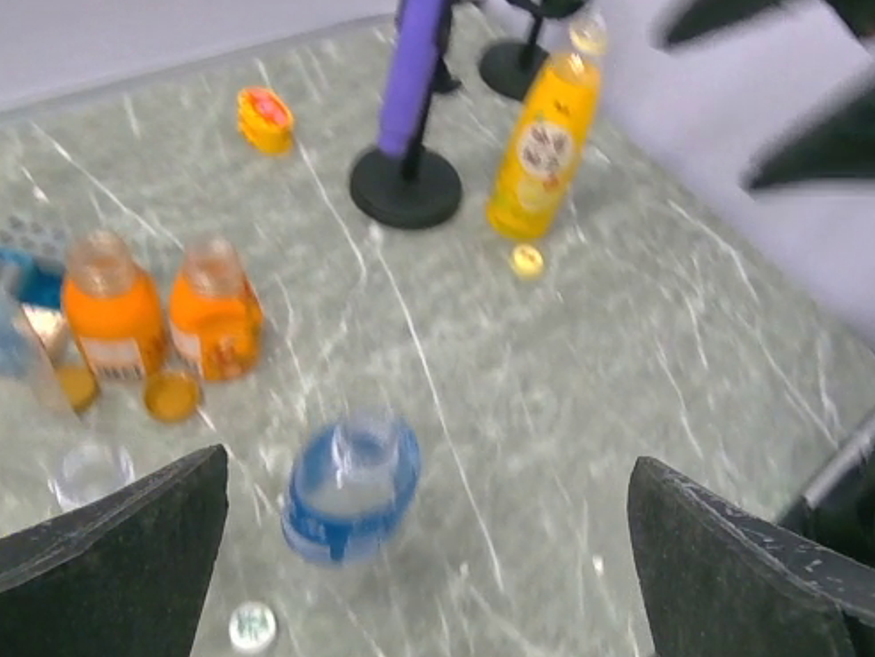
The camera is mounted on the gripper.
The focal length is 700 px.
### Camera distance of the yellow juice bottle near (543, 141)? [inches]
The yellow juice bottle near (543, 141) sits about 24 inches away.

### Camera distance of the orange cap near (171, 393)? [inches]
The orange cap near (171, 393) sits about 21 inches away.

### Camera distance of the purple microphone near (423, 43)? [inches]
The purple microphone near (423, 43) sits about 20 inches away.

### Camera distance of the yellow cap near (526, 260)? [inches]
The yellow cap near (526, 260) sits about 27 inches away.

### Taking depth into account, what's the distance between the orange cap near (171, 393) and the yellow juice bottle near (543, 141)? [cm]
37 centimetres

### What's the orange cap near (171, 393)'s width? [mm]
Just about 41 millimetres.

